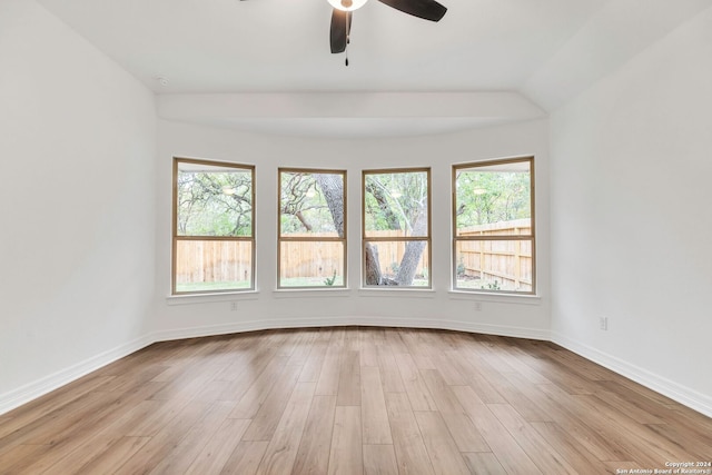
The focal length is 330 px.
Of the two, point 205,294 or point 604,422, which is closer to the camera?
point 604,422

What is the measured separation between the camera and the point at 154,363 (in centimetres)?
333

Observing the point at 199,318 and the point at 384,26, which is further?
the point at 199,318

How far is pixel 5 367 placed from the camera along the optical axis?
7.80ft

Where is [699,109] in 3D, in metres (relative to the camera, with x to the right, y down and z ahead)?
(2.49, -0.93, 2.42)

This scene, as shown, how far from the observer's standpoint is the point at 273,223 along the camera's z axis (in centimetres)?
471

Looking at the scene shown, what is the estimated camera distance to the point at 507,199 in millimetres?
4457

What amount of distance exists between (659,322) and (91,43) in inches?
219

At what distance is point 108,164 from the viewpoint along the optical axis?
3379mm

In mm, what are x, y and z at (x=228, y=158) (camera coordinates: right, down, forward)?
(-1733, -1074, 4527)

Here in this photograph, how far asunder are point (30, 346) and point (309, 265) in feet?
9.85

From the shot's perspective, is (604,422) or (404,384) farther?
(404,384)

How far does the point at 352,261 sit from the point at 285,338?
144cm

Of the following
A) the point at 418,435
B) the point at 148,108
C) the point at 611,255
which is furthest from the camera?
the point at 148,108

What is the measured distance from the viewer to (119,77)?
3506mm

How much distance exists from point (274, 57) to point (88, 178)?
6.97 ft

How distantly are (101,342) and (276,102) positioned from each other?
10.5 ft

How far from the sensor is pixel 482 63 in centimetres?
349

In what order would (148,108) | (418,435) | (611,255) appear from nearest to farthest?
(418,435), (611,255), (148,108)

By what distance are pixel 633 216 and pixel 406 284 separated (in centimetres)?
274

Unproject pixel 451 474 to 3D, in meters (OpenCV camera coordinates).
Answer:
(0.48, 1.19, 1.68)

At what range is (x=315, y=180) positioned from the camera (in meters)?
4.96

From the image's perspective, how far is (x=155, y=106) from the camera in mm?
4113
